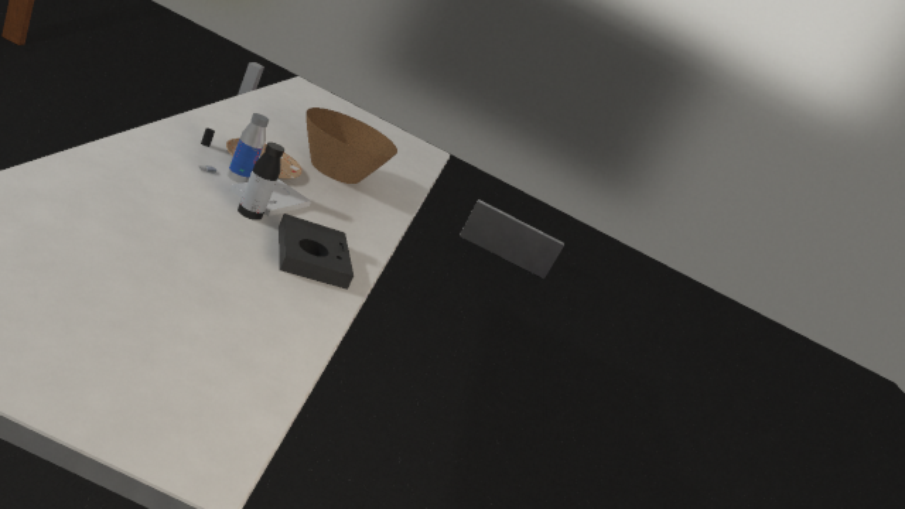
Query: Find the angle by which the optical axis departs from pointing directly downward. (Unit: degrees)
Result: 69
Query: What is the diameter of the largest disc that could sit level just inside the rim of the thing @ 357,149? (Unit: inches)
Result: 8.5
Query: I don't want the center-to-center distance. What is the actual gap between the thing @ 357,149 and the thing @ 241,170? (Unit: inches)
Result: 7.0
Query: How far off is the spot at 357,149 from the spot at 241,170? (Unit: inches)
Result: 10.4
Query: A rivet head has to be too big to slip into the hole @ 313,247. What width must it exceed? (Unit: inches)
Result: 2.0
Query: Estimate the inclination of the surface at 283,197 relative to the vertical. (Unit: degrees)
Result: 86
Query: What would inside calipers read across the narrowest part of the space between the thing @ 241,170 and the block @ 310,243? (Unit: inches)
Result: 5.7
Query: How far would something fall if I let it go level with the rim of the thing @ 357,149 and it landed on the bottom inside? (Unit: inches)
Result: 3.8
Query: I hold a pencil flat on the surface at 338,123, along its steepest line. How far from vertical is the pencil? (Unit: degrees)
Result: 25
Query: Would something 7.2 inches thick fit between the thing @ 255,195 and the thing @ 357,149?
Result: yes
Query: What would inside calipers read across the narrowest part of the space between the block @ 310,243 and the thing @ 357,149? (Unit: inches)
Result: 10.6
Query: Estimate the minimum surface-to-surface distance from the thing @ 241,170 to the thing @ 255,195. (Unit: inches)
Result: 3.6
